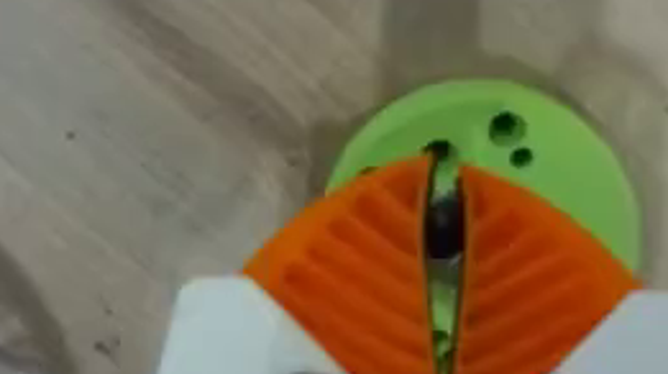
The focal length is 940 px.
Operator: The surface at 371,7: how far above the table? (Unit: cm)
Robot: 0.0
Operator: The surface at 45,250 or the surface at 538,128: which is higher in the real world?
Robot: surface at 538,128
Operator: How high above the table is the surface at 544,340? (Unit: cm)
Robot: 14.2
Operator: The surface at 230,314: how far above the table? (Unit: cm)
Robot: 14.2
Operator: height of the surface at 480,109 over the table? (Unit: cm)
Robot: 1.9
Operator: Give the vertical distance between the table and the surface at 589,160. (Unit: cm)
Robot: 2.1
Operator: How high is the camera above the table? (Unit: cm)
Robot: 25.6
